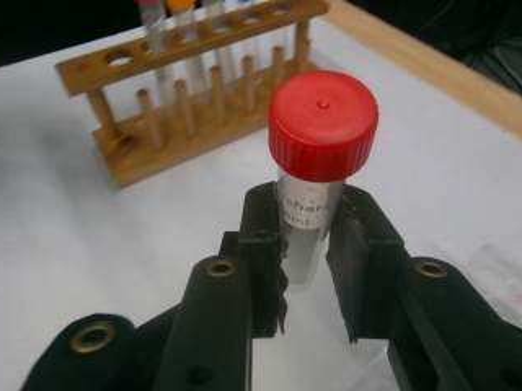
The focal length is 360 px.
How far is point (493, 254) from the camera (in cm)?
18.3
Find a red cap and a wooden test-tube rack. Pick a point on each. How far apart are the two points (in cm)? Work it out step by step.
Red cap: pixel (325, 109), depth ≈ 5.7 cm
Wooden test-tube rack: pixel (147, 142), depth ≈ 31.3 cm
Offset across the image ≈ 12.2 cm
Depth offset = 31.3 - 5.7 = 25.6 cm
Total distance = sqrt(offset across the image^2 + depth offset^2) = sqrt(12.2^2 + 25.6^2) = 28.4 cm
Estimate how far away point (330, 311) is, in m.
0.238
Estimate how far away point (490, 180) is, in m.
0.308
